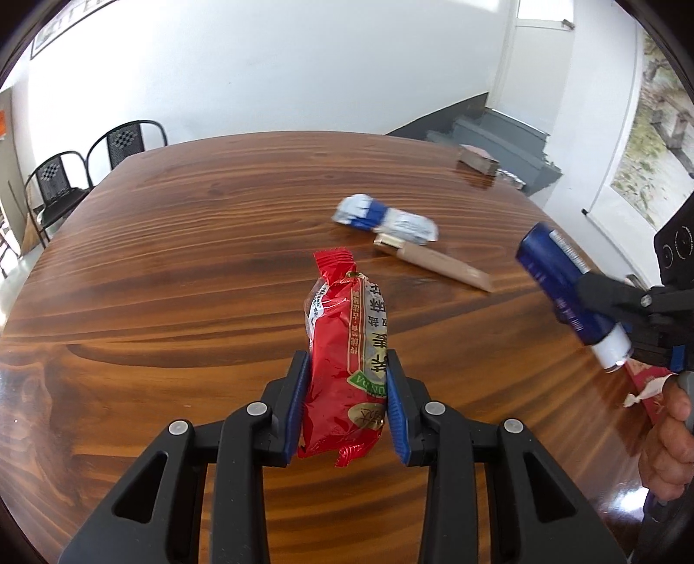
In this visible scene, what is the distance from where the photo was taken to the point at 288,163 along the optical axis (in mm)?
408

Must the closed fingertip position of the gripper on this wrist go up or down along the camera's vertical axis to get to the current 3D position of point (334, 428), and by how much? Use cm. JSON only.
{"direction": "down", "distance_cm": 1.9}

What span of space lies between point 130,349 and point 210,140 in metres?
0.55

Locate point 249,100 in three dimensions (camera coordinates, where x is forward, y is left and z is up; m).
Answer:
(1.324, 0.598, 1.222)

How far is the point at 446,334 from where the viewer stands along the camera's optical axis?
0.653 feet

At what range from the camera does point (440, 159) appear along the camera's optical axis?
1.799 ft

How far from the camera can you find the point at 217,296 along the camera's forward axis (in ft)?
0.66

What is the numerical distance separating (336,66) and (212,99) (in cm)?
82.7

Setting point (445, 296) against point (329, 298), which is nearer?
point (329, 298)

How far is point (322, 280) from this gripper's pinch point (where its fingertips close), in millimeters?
44

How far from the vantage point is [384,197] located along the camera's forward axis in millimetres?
351

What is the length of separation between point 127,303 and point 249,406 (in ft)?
0.63

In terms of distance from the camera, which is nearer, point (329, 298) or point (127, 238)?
point (329, 298)

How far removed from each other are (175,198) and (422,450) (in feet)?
1.28

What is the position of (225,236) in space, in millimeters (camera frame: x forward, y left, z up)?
(254, 120, 55)

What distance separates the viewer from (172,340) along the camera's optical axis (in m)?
0.17

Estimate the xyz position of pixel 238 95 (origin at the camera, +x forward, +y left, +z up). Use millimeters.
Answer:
(1281, 665, 1244)

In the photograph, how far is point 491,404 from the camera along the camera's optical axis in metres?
0.16

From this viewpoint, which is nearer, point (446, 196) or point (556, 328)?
point (556, 328)

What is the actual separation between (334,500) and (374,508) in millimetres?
23

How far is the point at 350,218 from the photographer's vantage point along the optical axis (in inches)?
10.59

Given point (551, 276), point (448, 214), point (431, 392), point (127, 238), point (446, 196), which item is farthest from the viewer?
point (446, 196)

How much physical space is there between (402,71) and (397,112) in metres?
0.33

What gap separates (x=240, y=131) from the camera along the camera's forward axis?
1464 millimetres

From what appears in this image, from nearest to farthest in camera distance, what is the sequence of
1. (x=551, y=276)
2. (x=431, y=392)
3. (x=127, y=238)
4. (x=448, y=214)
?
1. (x=551, y=276)
2. (x=431, y=392)
3. (x=127, y=238)
4. (x=448, y=214)

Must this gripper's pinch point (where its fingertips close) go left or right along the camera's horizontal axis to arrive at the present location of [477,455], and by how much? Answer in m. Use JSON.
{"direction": "right", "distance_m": 0.042}

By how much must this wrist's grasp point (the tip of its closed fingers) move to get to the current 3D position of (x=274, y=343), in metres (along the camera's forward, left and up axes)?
(0.047, 0.046, -0.003)
